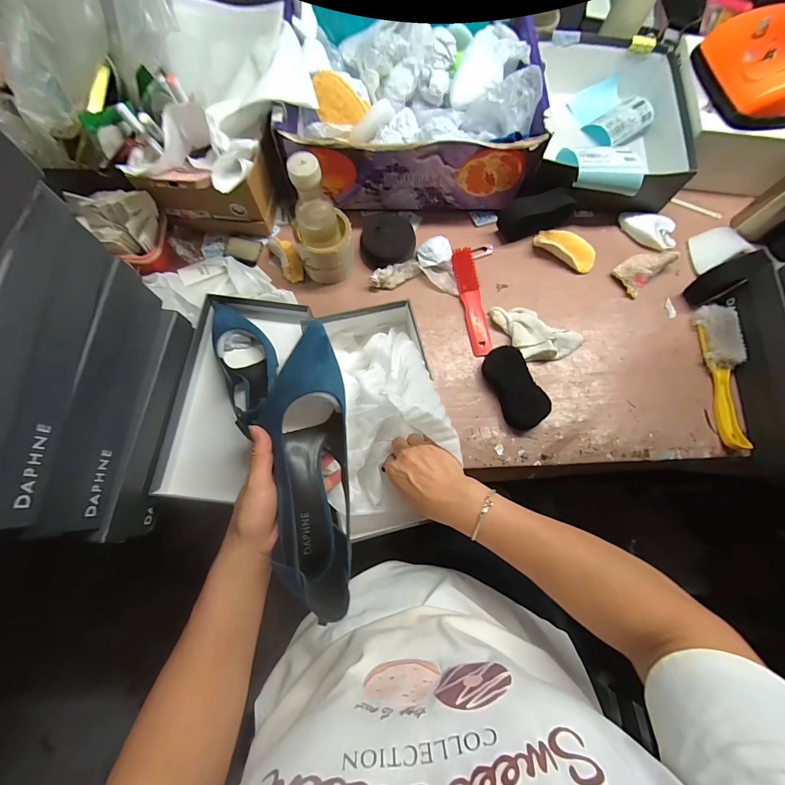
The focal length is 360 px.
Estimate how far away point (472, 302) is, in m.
0.59
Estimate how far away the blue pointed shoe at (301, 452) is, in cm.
34.4
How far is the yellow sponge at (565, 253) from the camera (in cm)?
62.1
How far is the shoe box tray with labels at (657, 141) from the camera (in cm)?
65.3
